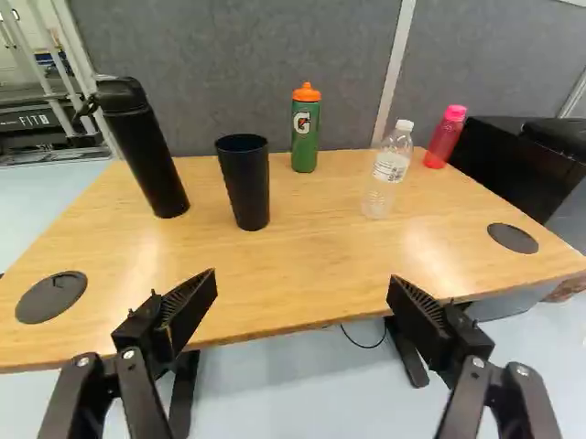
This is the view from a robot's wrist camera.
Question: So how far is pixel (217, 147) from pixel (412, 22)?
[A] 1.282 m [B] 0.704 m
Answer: [B] 0.704 m

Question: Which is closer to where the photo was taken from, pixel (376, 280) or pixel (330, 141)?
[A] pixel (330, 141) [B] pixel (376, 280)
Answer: [B] pixel (376, 280)

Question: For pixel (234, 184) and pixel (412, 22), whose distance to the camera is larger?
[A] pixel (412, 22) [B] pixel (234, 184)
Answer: [A] pixel (412, 22)

